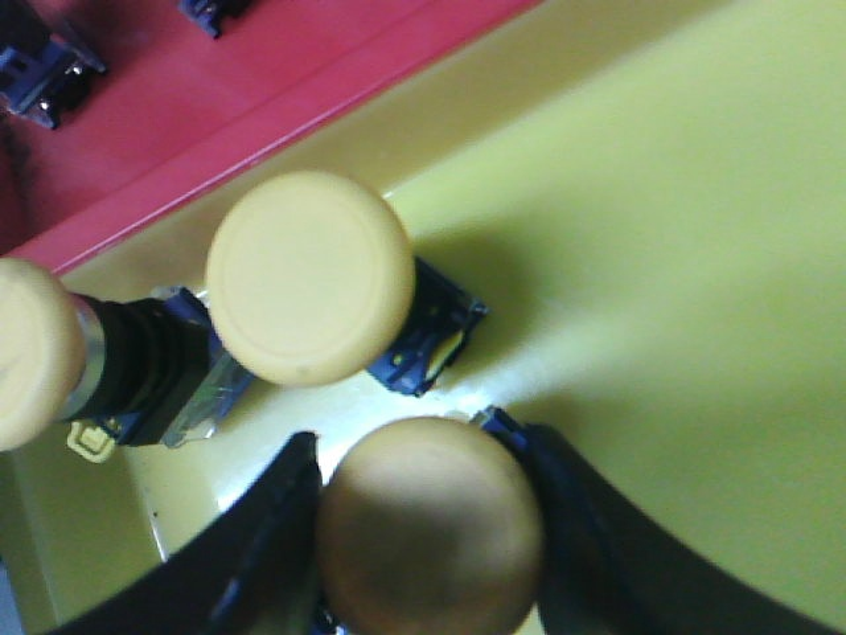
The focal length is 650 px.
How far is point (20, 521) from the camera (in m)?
0.177
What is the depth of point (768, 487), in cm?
15.9
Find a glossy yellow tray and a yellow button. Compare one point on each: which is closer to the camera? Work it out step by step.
Glossy yellow tray: pixel (621, 168), depth ≈ 17.8 cm
Yellow button: pixel (309, 270), depth ≈ 11.1 cm
Comparison: 11.1 < 17.8
Answer: yellow button
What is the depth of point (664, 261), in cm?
17.2
